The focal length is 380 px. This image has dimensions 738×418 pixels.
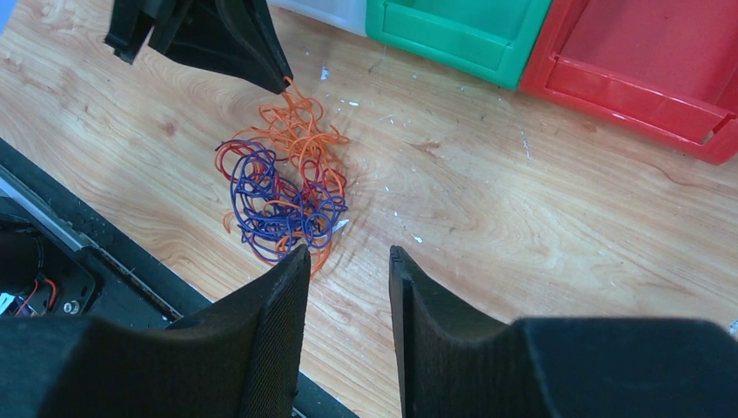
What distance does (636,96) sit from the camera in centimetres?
21.1

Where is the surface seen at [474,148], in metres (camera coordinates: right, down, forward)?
(0.081, -0.043, 0.278)

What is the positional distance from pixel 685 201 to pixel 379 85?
22.6cm

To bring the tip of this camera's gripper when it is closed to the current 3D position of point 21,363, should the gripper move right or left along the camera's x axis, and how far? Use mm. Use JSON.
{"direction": "left", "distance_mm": 23}

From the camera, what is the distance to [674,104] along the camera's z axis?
204 millimetres

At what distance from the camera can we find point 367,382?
10.97 inches

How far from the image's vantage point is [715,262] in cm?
22.3

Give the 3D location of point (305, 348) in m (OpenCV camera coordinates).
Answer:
(-0.048, 0.113, 0.298)

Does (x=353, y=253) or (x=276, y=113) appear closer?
(x=353, y=253)

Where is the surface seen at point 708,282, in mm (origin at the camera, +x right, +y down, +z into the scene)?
(206, 45, 223)

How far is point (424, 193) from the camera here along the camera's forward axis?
0.285 metres

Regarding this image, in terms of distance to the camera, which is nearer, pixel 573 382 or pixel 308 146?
pixel 573 382

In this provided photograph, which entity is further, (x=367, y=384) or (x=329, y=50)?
(x=329, y=50)

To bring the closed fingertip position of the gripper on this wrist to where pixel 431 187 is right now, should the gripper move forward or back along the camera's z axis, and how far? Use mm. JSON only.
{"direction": "forward", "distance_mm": 135}

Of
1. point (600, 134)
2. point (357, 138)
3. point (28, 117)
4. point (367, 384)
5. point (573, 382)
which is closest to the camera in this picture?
point (573, 382)

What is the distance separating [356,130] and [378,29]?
0.078 m

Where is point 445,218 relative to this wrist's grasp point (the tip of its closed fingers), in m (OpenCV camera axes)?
(0.065, -0.011, 0.129)

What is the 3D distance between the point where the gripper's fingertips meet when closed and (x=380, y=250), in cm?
14.2

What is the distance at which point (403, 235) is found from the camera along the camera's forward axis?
11.25 inches

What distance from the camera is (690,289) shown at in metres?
0.225

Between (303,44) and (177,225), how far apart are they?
20.8 centimetres

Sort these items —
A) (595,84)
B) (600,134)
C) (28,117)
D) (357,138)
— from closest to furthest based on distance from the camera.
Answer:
(595,84)
(600,134)
(357,138)
(28,117)

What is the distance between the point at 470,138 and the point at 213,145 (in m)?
0.236

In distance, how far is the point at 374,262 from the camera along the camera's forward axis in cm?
29.0

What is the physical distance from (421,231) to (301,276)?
0.170m

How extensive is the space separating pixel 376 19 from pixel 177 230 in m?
0.260

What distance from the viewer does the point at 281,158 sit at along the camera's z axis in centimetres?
31.9
